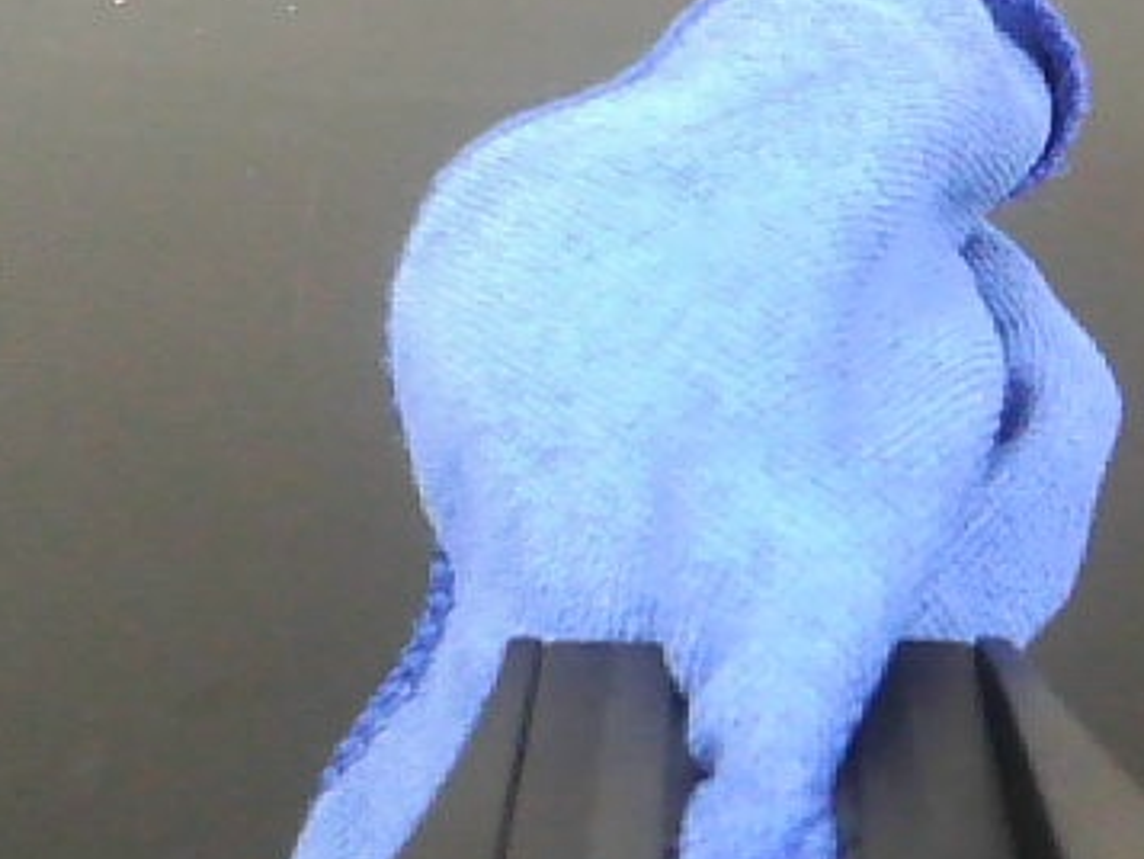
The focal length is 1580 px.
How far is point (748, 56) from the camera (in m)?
0.16
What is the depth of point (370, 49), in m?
0.53
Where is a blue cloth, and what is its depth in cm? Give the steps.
Pixel: (748, 408)
Opposite edges: (391, 336), (1035, 630)
Size in the image = √((1035 - 391)² + (630 - 336)²) = 708 px
Actual size ≈ 6.3 cm
Distance = focal length · actual size / size in the image = 1580 · 6.3 / 708 = 14.1 cm
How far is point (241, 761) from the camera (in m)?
0.34
